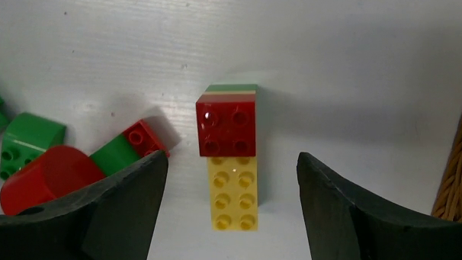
Q: In 'from the camera, the green-and-red brick located at (x=133, y=147) is on the ___ of the small green brick located at (x=26, y=139)', which option is correct, right or left?
A: right
Q: If a robot misplaced the green-and-red brick located at (x=133, y=147) onto the small green brick located at (x=26, y=139)'s location, which direction in the image fixes it, left or right?
A: right
